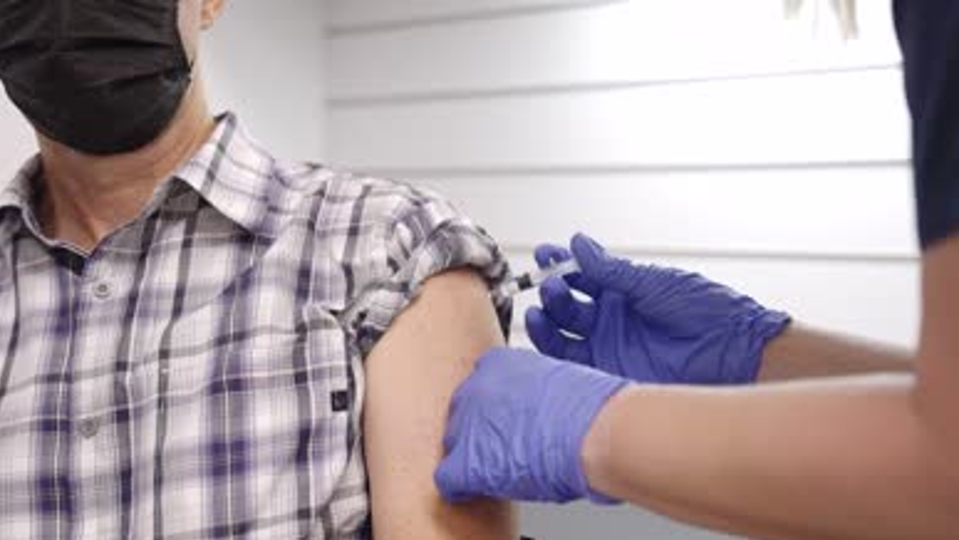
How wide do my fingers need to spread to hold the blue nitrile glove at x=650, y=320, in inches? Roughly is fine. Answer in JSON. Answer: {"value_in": 3}
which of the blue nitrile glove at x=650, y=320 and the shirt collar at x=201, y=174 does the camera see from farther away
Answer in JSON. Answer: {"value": "blue nitrile glove"}
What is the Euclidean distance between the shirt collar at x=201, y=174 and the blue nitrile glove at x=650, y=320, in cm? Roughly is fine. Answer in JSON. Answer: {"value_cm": 37}
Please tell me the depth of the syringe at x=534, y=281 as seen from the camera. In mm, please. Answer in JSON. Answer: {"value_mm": 1048}
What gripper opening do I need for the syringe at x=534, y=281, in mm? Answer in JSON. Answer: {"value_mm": 11}
